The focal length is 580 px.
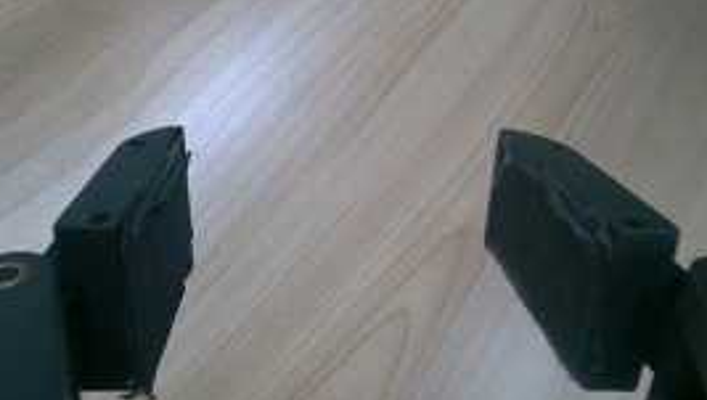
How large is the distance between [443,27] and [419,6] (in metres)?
0.014

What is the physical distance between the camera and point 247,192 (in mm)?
193

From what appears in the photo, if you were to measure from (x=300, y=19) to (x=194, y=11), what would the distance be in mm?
42

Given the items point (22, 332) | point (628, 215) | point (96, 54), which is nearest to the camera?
point (22, 332)

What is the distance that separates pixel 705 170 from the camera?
0.891 ft

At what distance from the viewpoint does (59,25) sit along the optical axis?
7.58 inches

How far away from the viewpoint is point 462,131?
9.21 inches

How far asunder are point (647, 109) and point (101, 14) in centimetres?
24.0

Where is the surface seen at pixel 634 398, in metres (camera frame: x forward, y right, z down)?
(0.213, 0.098, 0.070)

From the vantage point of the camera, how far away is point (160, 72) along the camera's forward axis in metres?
0.199

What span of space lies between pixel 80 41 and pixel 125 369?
0.154 m

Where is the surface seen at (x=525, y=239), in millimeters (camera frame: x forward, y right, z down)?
(102, 29, 7)

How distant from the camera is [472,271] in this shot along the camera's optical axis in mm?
211

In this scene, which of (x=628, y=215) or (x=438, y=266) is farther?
(x=438, y=266)

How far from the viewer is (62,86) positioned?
0.185 metres

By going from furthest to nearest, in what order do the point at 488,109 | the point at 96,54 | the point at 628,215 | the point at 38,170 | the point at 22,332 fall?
the point at 488,109
the point at 96,54
the point at 38,170
the point at 628,215
the point at 22,332

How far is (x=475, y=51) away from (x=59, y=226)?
21.4cm

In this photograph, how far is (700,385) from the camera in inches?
2.84

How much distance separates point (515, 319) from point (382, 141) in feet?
0.260

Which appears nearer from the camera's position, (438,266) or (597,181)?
(597,181)

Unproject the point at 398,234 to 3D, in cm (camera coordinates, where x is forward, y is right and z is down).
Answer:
(20.6, 1.5, 1.2)

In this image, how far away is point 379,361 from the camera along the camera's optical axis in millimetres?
187

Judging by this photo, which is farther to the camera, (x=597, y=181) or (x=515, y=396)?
(x=515, y=396)
